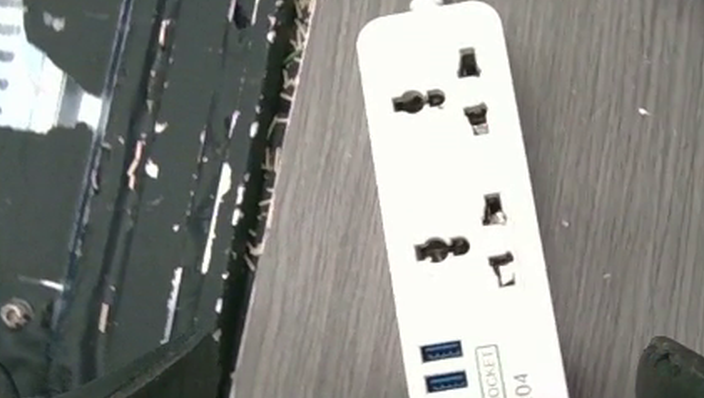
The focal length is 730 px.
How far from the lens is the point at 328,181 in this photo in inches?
10.63

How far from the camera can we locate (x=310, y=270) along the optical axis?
0.867 feet

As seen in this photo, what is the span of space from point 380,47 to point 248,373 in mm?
123

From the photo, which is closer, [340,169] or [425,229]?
[425,229]

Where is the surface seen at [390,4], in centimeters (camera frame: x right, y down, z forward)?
(1.5, -7.3, 28.0)

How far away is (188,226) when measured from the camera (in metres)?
0.276

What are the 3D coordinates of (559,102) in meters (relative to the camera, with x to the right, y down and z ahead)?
(0.075, -0.035, 0.260)

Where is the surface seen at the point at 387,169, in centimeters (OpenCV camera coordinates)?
(1.2, -0.9, 23.5)

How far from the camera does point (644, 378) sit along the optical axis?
0.135 meters

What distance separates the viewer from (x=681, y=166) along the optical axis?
246 millimetres

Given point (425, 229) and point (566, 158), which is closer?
point (425, 229)

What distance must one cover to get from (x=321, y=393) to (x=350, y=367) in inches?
0.54

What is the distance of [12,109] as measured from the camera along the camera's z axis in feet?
0.972

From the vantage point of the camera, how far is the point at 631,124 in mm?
253

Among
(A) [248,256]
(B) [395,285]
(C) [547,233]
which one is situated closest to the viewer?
(B) [395,285]

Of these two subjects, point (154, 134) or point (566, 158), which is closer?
point (566, 158)

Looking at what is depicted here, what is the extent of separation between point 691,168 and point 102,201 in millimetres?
216

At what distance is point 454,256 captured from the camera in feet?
0.740

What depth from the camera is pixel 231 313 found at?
26.9cm

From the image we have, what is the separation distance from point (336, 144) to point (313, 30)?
4.6 centimetres

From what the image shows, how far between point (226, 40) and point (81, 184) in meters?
0.077

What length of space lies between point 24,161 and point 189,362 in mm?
183

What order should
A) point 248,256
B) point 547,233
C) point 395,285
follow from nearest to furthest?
point 395,285 → point 547,233 → point 248,256
